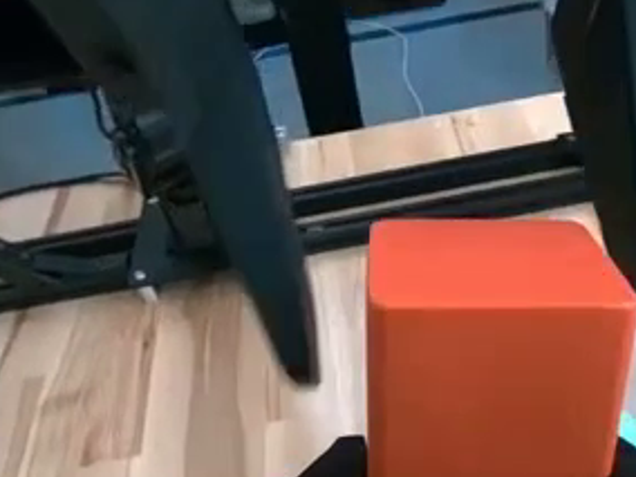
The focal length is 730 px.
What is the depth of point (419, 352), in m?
0.080
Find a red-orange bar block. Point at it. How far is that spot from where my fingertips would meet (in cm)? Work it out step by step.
Where the fingertips would meet: pixel (473, 463), depth ≈ 10.9 cm
Red-orange bar block: pixel (504, 307), depth ≈ 7.8 cm
Forward = object depth - fingertip depth = 7.8 - 10.9 = -3.1 cm
Right of the fingertips ≈ 0.0 cm
Down from the fingertips ≈ -2.2 cm
Distance = √(forward² + right² + down²) = √((-3.1)² + 0.0² + (-2.2)²) = 3.8 cm
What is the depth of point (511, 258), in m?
0.091
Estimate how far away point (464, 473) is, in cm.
8.7
